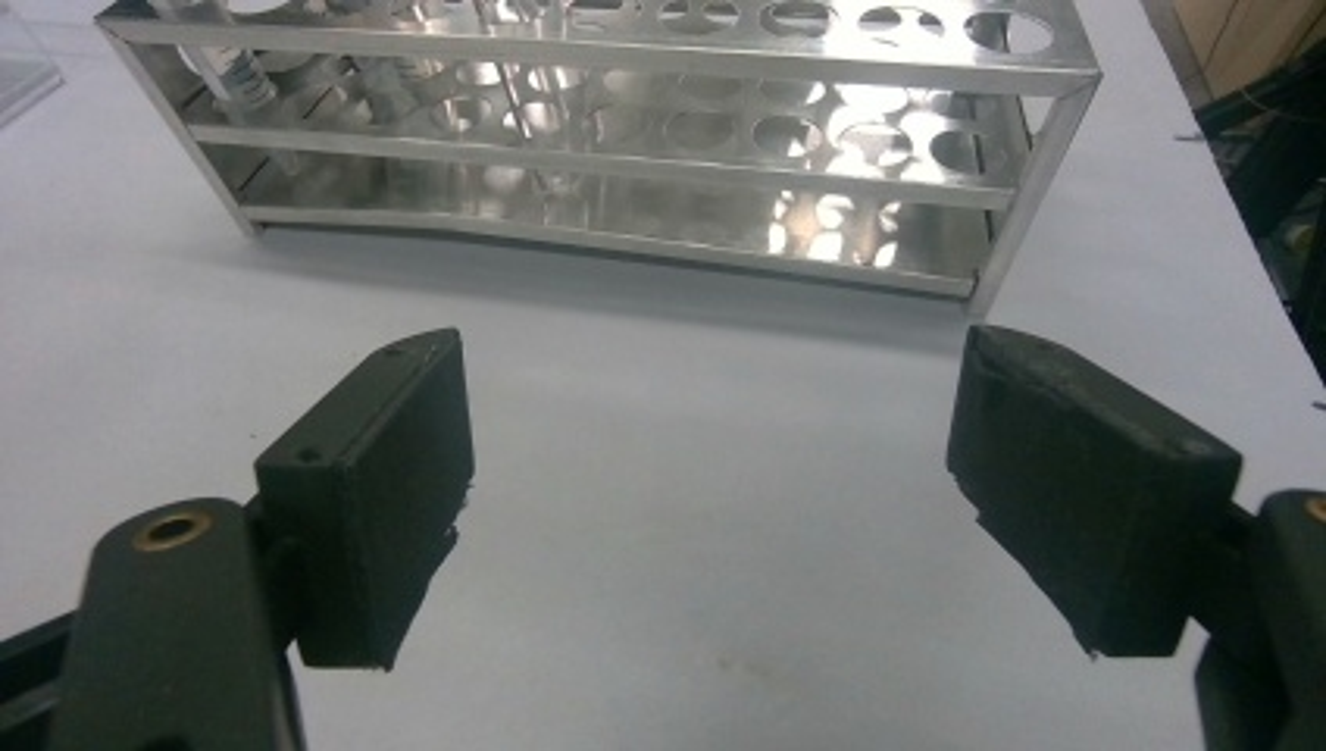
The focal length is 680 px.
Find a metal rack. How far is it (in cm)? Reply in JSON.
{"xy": [789, 132], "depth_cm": 16.6}
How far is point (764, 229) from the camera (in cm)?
19.2
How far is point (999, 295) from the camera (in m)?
0.202
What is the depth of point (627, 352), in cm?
19.4
